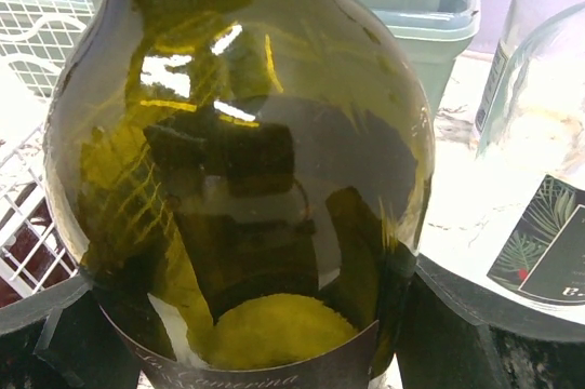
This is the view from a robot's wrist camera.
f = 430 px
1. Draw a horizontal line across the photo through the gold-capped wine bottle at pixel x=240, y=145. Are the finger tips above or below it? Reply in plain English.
In the photo, the finger tips are below the gold-capped wine bottle at pixel x=240, y=145.
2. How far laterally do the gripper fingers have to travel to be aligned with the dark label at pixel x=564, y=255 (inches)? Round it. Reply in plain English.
The TCP must translate sideways to align with the dark label at pixel x=564, y=255, by 5 in to the right.
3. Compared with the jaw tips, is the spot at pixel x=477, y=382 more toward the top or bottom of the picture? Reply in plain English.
The spot at pixel x=477, y=382 is nearer the bottom of the picture than the jaw tips.
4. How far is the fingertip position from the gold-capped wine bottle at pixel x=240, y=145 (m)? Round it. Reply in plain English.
Straight-line range from the fingertips to the gold-capped wine bottle at pixel x=240, y=145: 0.09 m.
